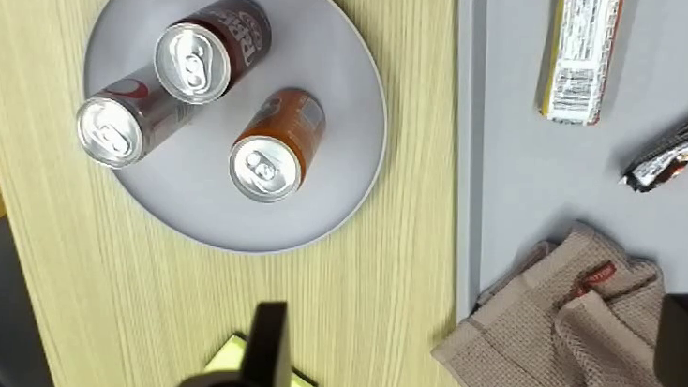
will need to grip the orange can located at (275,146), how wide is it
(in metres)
I'd say 0.052 m.
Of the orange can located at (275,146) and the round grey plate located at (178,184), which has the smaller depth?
The orange can is closest.
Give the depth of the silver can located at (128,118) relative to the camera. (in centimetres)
Its depth is about 48.9 cm.
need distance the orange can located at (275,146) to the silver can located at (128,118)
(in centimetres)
Close to 10.8 cm.
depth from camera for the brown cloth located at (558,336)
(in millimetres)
602 mm, roughly.
